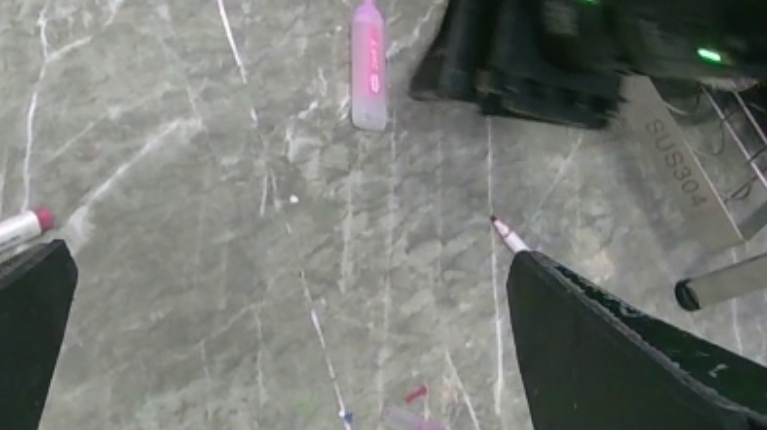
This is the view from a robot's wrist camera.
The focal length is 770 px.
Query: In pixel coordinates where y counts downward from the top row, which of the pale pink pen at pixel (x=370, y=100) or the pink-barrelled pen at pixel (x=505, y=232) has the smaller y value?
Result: the pale pink pen
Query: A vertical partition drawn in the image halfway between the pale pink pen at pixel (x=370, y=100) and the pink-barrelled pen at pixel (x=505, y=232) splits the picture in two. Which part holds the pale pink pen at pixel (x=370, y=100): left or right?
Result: left
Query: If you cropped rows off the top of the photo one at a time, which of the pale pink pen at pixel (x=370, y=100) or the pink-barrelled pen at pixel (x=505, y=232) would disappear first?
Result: the pale pink pen
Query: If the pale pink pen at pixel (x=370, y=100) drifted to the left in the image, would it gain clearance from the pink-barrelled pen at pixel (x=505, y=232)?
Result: yes
